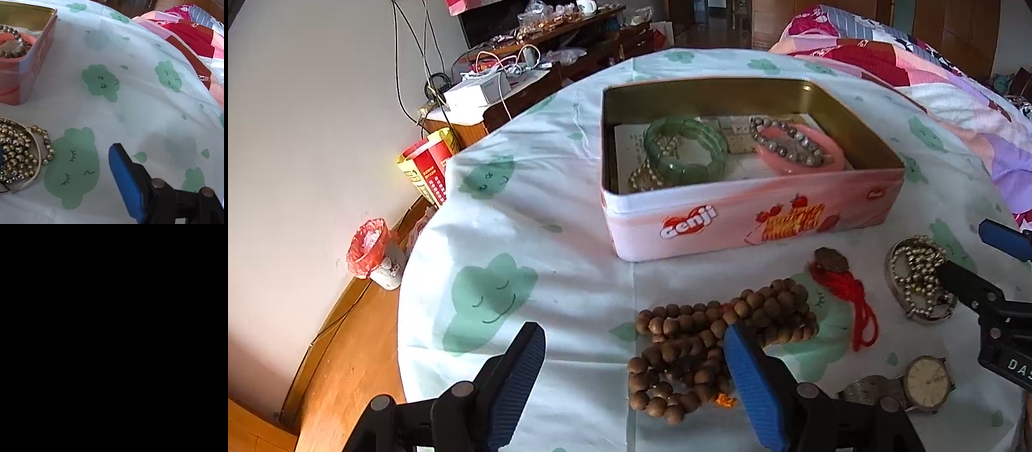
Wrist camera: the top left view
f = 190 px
**Question:** The spot at pixel (x=148, y=76) and the table cloth near (x=120, y=103): distance (mm)? Just the number.
**Answer:** 82

**Question:** How much distance separates the camera from the table cloth near (x=120, y=103) (mm)? Just the number.
**Answer:** 200

**Question:** Need depth of the spot at pixel (x=65, y=46) from the camera. In mm, please. Just the number.
**Answer:** 242

**Question:** how much farther is the spot at pixel (x=13, y=36) compared to the spot at pixel (x=116, y=210)
In mm, please. Just the number.
**Answer:** 79

**Question:** Can you tell me which is farther away, the spot at pixel (x=148, y=76) or the spot at pixel (x=51, y=110)?
**Answer:** spot at pixel (x=148, y=76)

**Question:** Give the depth of the spot at pixel (x=110, y=13) relative to the camera. In mm, please. Just the number.
**Answer:** 378

